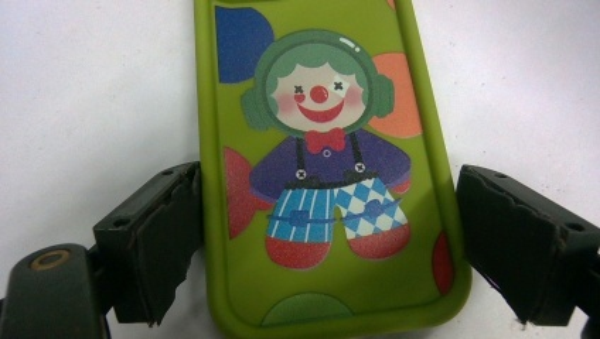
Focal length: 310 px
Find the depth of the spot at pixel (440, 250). I'd say 8.9 cm.
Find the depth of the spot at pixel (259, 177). I'd say 9.2 cm.
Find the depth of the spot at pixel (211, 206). I'd say 8.5 cm.
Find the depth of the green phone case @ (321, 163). I'd say 9.4 cm.
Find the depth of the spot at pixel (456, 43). I'd say 11.6 cm.
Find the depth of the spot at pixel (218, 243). I'd say 8.8 cm.
